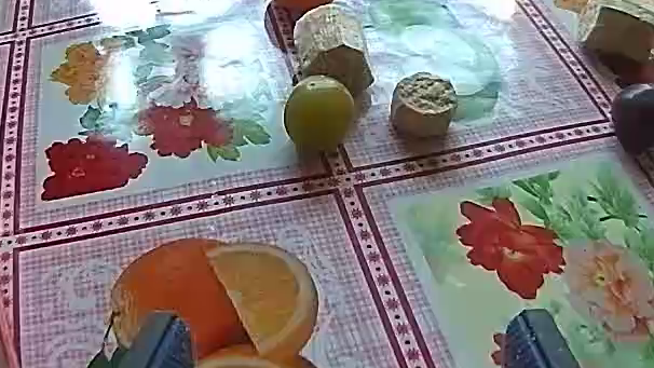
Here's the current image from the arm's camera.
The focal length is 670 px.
Prompt: To get to the green fruit located at (316, 109) in this view, which way must the dark fruit located at (640, 113) slide, left or right?
Response: left

Prompt: Hey, can you tell me if the green fruit located at (316, 109) is narrower than 5cm?
Response: yes

